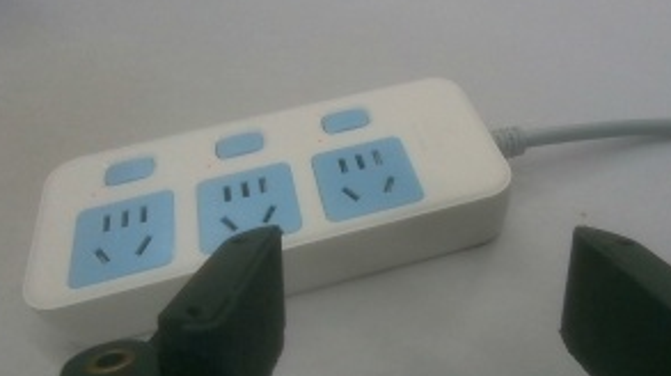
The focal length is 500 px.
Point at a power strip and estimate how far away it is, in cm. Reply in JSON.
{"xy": [369, 170], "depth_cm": 17.8}
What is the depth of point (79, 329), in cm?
16.2
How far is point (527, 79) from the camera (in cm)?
25.3
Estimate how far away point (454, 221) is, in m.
0.173
